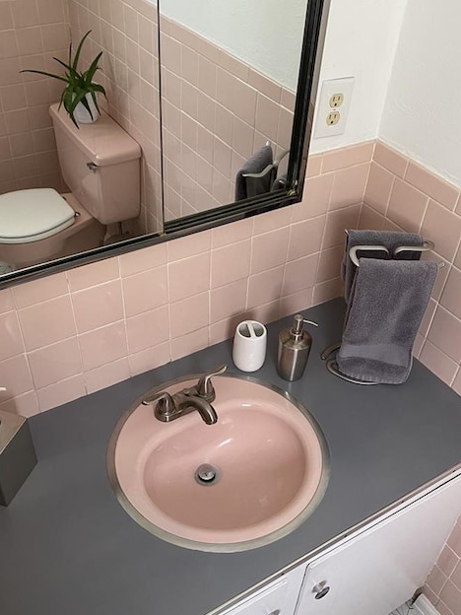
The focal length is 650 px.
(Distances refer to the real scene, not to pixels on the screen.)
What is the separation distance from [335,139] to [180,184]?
0.38 meters

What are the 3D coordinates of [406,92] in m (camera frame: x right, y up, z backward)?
(0.37, 0.45, -1.39)

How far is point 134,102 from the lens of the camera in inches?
45.7

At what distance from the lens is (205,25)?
1.19 metres

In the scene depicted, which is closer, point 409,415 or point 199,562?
point 199,562

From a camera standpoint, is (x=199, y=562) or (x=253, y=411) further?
(x=253, y=411)

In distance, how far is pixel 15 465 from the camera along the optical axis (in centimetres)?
122

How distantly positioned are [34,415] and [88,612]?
1.48 feet

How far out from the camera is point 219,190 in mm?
1336

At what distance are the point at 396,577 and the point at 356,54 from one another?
1.24 metres

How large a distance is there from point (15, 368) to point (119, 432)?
25cm

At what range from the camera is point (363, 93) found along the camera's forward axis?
1402mm

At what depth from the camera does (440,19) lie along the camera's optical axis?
4.16 ft

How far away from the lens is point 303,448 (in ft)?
4.52

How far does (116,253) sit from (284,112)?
44cm

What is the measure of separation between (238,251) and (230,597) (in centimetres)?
71

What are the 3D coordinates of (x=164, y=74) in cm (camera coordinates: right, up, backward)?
(-12, 41, -117)

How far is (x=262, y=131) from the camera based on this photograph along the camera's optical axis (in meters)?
1.33

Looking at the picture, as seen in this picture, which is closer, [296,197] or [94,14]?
[94,14]

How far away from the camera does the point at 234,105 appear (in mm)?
1296

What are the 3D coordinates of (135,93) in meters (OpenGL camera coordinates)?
(-0.16, 0.37, -1.15)
